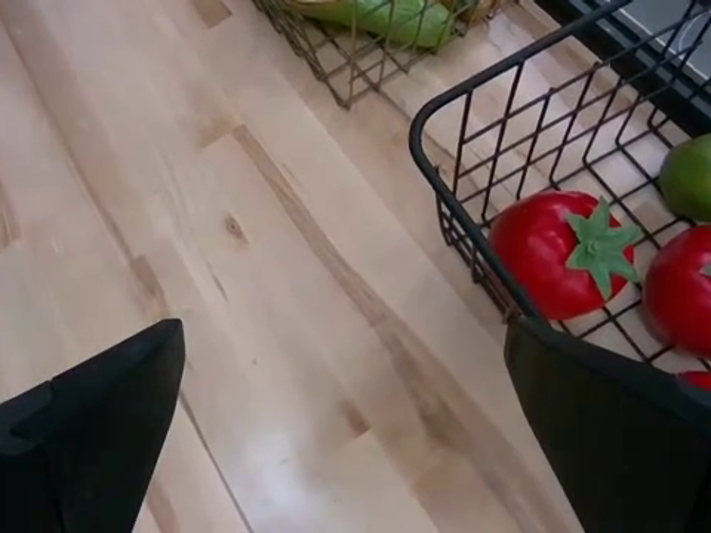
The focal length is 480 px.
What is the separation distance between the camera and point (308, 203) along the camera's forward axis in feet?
1.054

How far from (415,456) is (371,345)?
0.215 feet

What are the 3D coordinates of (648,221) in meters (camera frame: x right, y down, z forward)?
(0.176, -0.028, 0.309)

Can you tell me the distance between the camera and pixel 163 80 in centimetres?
35.9

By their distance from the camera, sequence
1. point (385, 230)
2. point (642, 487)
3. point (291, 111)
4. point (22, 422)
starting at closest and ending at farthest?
point (22, 422) → point (642, 487) → point (385, 230) → point (291, 111)

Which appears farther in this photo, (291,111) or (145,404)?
(291,111)

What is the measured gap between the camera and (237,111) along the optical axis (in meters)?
0.346

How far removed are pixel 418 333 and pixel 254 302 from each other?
10.3 centimetres

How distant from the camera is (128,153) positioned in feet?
1.114

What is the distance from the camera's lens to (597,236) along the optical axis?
239 millimetres

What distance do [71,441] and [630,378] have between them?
0.282ft

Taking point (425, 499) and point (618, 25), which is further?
point (618, 25)

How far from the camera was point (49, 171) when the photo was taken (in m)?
0.338

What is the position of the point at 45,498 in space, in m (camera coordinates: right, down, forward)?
(-0.039, 0.029, 0.056)

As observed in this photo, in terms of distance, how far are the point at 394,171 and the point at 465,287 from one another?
0.297 ft

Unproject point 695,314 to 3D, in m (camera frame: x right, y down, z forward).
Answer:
(0.159, 0.023, 0.241)

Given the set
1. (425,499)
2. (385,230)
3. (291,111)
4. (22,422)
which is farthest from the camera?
(291,111)

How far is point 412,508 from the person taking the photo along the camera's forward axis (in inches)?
10.34

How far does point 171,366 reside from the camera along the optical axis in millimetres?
95

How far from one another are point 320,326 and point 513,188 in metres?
0.151

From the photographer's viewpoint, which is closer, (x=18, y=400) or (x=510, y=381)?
(x=18, y=400)

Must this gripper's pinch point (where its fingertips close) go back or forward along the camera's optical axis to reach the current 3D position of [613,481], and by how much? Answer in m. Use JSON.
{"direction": "back", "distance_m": 0.026}

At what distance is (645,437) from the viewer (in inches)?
3.06

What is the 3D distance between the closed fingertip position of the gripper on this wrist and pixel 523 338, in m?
0.037

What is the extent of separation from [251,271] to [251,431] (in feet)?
0.321

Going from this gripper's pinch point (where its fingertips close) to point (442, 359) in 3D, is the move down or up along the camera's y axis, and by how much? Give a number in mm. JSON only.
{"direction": "down", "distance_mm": 36}

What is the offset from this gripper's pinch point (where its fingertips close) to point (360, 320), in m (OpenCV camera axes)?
(0.002, 0.015, 0.186)
